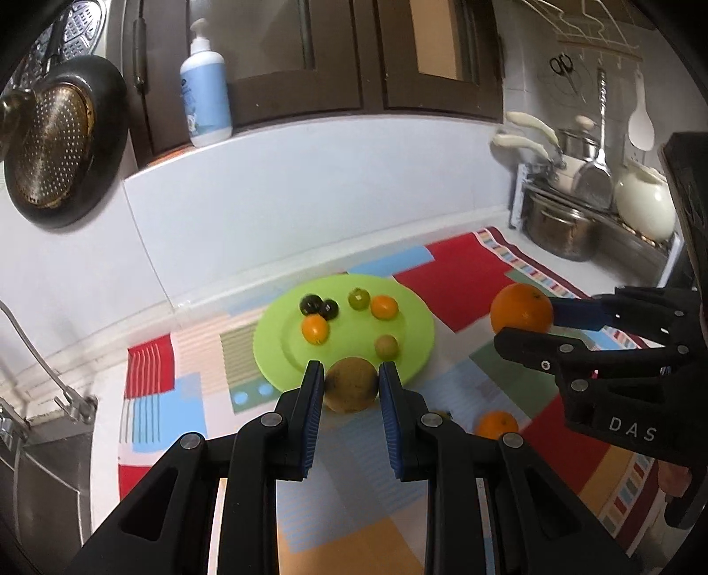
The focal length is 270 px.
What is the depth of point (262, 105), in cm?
30.6
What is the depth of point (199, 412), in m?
0.254
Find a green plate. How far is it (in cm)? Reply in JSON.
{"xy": [281, 350], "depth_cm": 30.8}
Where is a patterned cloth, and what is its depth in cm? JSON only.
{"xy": [352, 519], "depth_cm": 16.6}
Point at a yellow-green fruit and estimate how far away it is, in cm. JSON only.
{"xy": [352, 378], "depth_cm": 11.8}
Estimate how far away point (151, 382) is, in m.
0.281
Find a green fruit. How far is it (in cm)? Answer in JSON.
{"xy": [359, 298], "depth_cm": 35.5}
